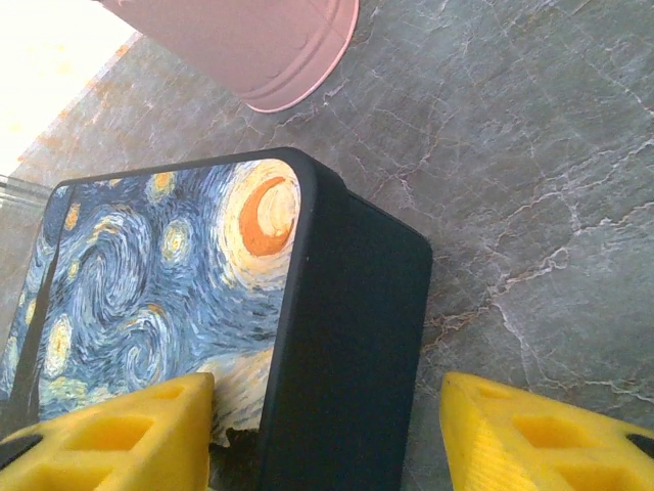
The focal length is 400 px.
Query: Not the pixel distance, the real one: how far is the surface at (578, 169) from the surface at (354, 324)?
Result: roughly 3.5 in
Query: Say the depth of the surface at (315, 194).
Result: roughly 3.5 in
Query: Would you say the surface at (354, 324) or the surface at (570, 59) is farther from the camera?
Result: the surface at (570, 59)
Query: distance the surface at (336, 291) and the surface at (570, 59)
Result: roughly 4.6 in
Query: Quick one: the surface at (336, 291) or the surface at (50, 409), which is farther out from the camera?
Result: the surface at (50, 409)
